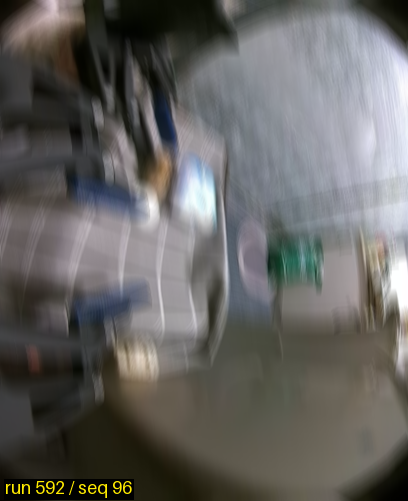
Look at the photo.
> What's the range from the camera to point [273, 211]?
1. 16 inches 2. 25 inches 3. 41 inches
3. 41 inches
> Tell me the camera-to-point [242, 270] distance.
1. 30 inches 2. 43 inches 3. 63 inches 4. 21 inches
2. 43 inches
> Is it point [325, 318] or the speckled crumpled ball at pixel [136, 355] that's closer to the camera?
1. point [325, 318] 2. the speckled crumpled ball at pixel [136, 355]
2. the speckled crumpled ball at pixel [136, 355]
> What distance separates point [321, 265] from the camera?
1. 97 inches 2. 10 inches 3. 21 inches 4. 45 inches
4. 45 inches
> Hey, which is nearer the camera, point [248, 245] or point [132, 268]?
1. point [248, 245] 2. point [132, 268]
2. point [132, 268]
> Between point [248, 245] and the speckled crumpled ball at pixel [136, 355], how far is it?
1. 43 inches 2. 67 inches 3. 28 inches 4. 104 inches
1. 43 inches
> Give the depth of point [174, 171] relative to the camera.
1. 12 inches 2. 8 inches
2. 8 inches
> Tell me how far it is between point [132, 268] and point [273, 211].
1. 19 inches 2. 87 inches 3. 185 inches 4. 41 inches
4. 41 inches
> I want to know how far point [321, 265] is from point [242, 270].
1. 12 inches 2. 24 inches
2. 24 inches
